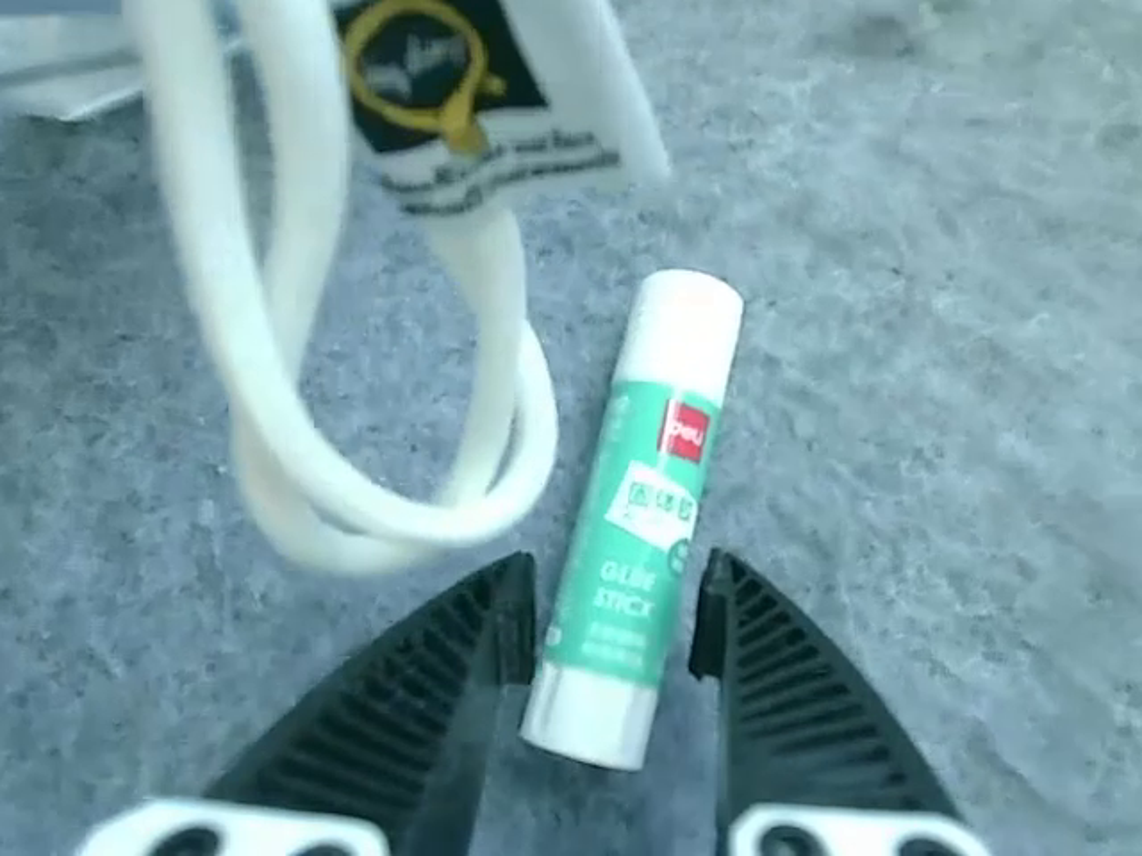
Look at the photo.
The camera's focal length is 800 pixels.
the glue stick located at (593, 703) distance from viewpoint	12.3 centimeters
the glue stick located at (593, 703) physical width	1.9 centimeters
